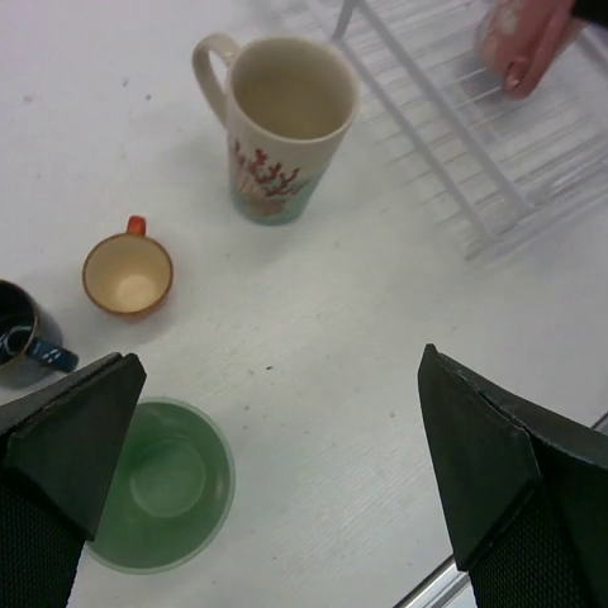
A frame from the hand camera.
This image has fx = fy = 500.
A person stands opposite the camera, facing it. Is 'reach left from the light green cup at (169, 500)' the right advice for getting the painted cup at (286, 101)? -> yes
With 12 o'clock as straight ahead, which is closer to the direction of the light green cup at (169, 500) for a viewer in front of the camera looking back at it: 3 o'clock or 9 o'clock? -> 3 o'clock
